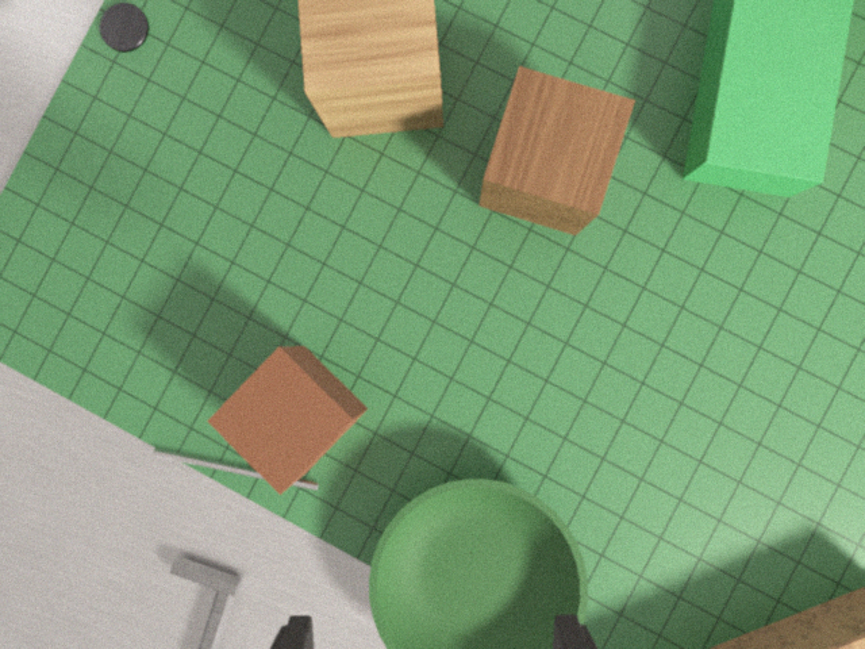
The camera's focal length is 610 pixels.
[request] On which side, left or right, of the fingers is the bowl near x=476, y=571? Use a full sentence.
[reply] In this image, the bowl near x=476, y=571 sits on the gripper's right.
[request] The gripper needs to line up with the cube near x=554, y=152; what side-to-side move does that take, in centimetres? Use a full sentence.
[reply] The lateral move that lines the hand up with the cube near x=554, y=152 is 4.2 cm right.
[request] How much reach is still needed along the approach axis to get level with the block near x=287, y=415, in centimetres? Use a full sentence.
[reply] Along the gripper's pointing direction, the block near x=287, y=415 lies ahead of the fingertips by 9.4 cm.
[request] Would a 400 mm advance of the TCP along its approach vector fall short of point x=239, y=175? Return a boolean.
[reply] false
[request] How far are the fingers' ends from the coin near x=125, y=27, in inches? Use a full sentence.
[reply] The Euclidean distance from the gripper fingertips to the coin near x=125, y=27 is 10.6 in.
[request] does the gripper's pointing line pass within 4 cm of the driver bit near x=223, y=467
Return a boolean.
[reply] false
